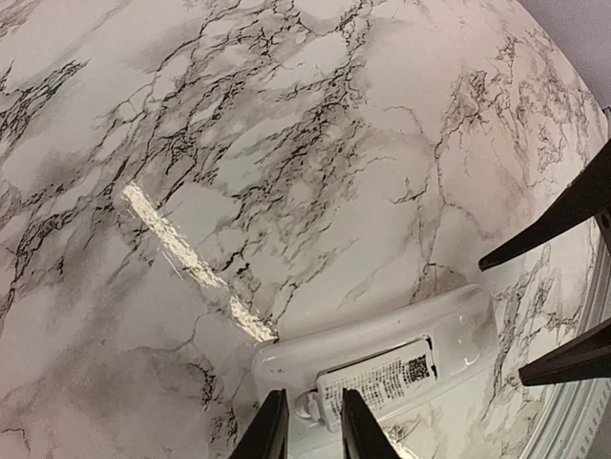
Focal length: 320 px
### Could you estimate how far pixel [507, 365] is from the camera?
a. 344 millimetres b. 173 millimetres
b

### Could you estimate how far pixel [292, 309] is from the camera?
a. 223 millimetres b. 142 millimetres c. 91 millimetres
b

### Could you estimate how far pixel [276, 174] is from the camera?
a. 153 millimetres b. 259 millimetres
a

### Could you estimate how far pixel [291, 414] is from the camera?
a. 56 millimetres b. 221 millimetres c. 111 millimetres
c

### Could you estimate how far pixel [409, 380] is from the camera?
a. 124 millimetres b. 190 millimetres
a

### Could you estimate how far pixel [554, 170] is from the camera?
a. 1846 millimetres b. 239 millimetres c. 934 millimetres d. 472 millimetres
b

